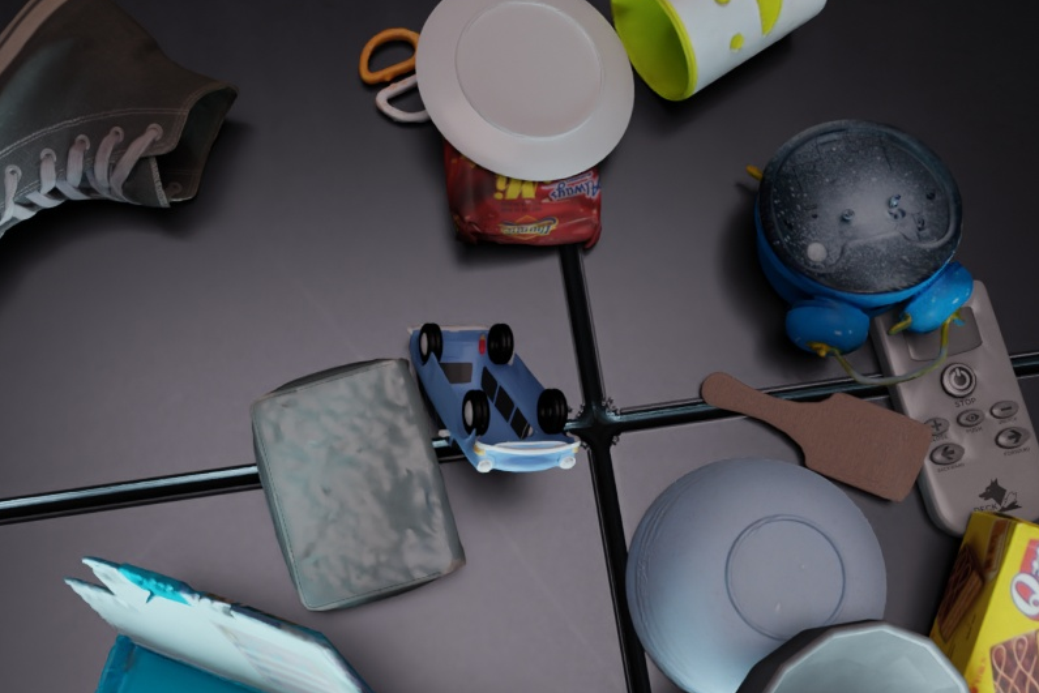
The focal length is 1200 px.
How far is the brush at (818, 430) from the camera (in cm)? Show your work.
Opposite edges: (702, 382), (922, 466)
Real size across the line of sight ≈ 14.2 cm
Size in pixels = sqrt((922 - 702)^2 + (466 - 382)^2) = 235 px
Depth = focal length * real size / size in pixels = 1200 * 14.2 / 235 = 72.5 cm
